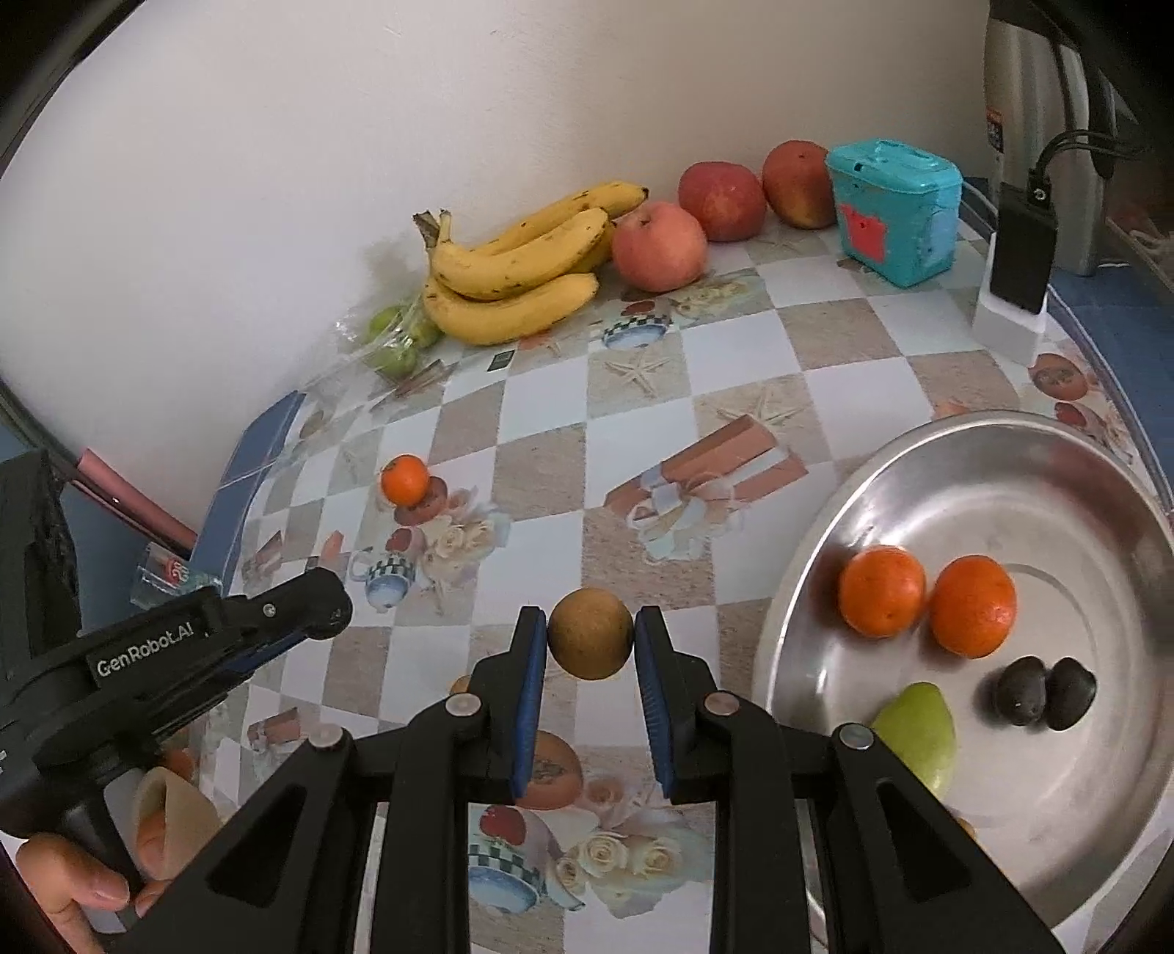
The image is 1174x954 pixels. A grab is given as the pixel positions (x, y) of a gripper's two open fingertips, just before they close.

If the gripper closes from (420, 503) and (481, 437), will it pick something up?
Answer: No

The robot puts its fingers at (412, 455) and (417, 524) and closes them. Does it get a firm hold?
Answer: Yes

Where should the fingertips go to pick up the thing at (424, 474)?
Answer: [[387, 519], [440, 454]]

